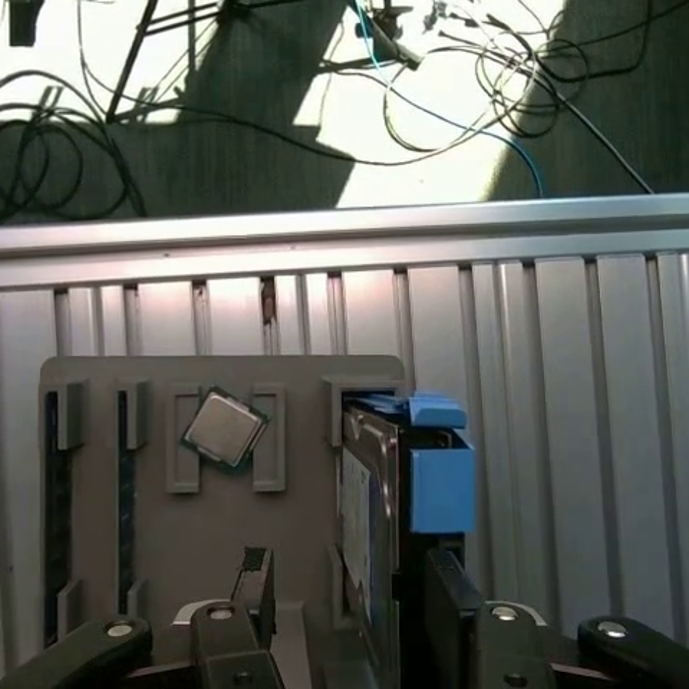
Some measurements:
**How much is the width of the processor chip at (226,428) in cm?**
Approximately 3.8 cm.

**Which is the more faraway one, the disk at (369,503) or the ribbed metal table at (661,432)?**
My answer is the ribbed metal table.

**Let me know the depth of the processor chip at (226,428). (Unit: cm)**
Approximately 31.2 cm.

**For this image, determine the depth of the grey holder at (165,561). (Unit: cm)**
I'd say 31.8 cm.

